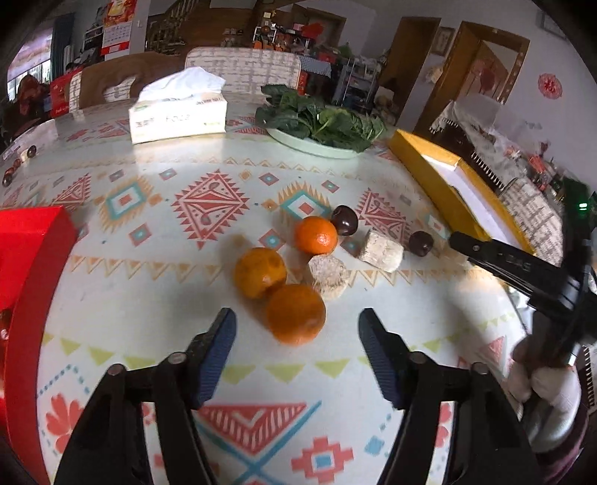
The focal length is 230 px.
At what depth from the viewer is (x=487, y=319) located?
0.187 meters

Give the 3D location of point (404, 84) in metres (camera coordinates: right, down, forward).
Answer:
(1.501, -2.353, 2.338)

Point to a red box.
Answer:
[33, 261]

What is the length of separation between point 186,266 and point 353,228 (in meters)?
0.140

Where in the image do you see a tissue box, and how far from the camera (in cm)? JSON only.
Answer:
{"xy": [177, 116], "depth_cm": 23.5}

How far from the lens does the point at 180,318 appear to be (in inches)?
5.09

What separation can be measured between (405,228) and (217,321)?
227 millimetres

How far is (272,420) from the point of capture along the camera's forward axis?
104 millimetres

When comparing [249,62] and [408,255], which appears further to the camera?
[249,62]

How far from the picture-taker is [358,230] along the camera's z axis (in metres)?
0.221

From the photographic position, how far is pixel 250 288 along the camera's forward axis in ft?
0.434

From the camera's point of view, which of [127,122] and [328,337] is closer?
[328,337]

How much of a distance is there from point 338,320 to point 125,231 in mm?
188

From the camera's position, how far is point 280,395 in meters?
0.115

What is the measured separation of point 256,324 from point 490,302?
277 millimetres

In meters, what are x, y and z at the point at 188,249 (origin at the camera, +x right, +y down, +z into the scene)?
(-0.084, -0.002, 0.162)

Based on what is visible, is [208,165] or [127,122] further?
[127,122]

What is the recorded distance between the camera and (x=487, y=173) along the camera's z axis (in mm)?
994

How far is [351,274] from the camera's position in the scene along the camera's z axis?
0.603ft
